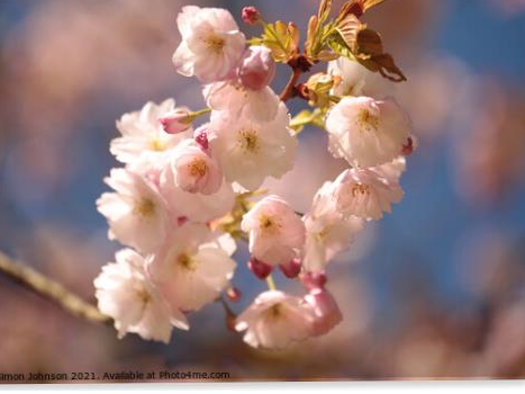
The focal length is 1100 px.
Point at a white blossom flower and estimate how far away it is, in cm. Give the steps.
Location: (135, 300)
Endpoints: (106, 265), (169, 339)
Size in pixels = √((169 − 106)² + (339 − 265)²) = 97 px
Real size ≈ 4.1 cm
Depth = focal length × real size / size in pixels = 1100 × 4.1 / 97 = 46.5 cm
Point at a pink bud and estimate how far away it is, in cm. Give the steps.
Location: (323, 311)
Endpoints: (317, 289), (327, 332)
Size in pixels = √((327 − 317)² + (332 − 289)²) = 44 px
Real size ≈ 1.8 cm
Depth = focal length × real size / size in pixels = 1100 × 1.8 / 44 = 45.0 cm
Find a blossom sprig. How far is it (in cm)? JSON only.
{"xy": [233, 164], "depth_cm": 40.8}
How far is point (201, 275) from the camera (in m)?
0.442
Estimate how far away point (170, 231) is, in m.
0.424
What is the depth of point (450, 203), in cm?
53.1
